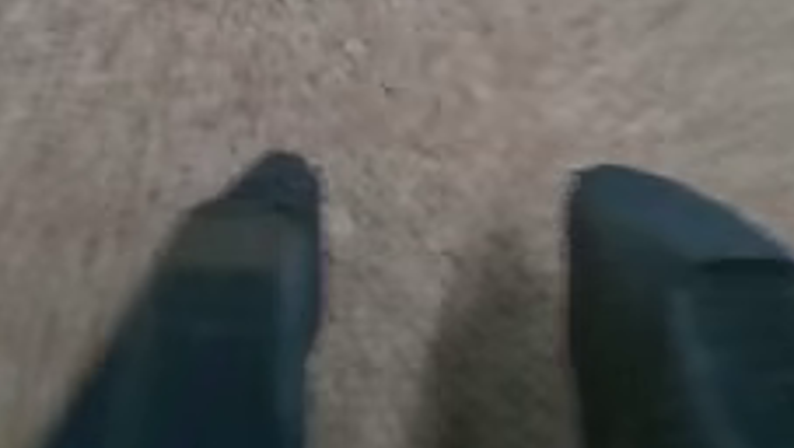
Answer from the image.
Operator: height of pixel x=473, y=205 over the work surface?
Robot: It's 0.0 inches up.
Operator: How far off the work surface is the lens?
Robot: The camera is at 3.6 inches.
